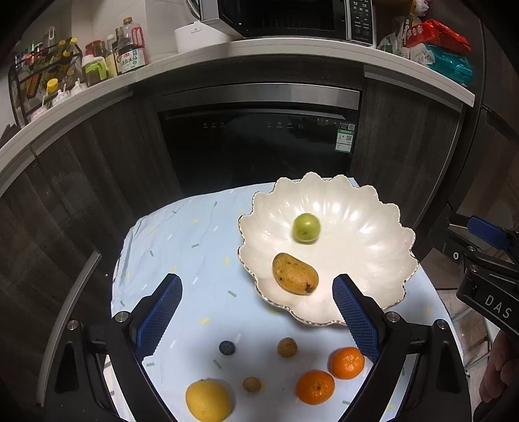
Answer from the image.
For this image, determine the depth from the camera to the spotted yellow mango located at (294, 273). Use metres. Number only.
0.258
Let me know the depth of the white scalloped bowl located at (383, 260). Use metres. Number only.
0.282
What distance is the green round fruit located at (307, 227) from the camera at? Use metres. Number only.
0.316
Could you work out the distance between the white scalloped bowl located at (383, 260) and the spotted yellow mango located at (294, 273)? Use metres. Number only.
0.163
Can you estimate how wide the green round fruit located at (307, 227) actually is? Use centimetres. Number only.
4.8
